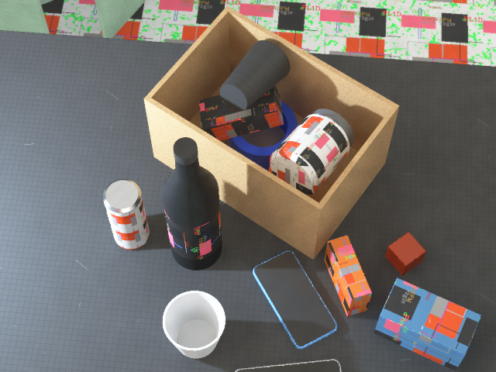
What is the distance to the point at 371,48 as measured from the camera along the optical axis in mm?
2625

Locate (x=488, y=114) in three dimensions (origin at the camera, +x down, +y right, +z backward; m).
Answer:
(-0.115, 0.385, -1.604)

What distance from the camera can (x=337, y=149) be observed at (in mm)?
1418

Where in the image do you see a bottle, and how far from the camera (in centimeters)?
[192,209], 130.9 centimeters

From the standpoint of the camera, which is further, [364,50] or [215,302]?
[364,50]

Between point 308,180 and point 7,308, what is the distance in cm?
47.4

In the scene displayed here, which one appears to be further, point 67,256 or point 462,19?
point 462,19

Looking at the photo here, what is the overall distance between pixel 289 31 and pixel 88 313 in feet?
4.529

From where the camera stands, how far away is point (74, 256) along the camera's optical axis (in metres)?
1.491

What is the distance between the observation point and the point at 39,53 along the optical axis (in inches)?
65.32

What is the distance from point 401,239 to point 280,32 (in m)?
1.290

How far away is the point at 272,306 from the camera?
1.450 metres

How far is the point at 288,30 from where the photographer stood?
8.699 ft

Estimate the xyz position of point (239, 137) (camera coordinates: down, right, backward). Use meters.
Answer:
(-0.074, -0.014, -1.526)

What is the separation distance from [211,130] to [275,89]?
0.114 meters

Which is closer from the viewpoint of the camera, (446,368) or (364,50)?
(446,368)

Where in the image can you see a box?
(242, 121)

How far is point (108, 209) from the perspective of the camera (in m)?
1.390

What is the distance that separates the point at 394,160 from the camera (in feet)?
5.135
